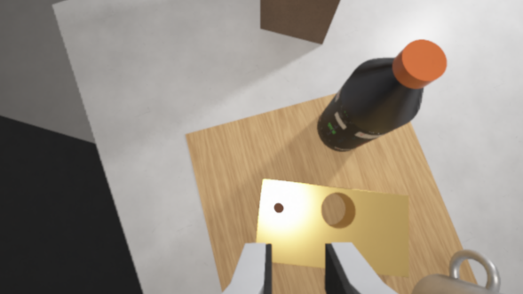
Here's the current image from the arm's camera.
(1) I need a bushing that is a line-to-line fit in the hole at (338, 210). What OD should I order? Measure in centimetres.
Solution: 4.0 cm
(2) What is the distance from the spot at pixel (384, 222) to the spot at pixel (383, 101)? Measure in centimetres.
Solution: 15.9 cm
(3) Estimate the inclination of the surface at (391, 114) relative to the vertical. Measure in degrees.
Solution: 28°
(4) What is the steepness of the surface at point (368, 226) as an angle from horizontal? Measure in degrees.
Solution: 0°
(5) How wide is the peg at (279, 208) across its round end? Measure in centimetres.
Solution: 1.1 cm
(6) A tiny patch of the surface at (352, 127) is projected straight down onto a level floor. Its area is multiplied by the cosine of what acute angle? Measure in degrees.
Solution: 90°
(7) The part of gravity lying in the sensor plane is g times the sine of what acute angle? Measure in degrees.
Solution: 10°
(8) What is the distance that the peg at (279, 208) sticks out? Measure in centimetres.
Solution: 1.2 cm
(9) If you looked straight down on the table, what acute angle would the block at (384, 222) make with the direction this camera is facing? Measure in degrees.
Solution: 82°
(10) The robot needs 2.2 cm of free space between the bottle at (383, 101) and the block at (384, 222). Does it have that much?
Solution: yes
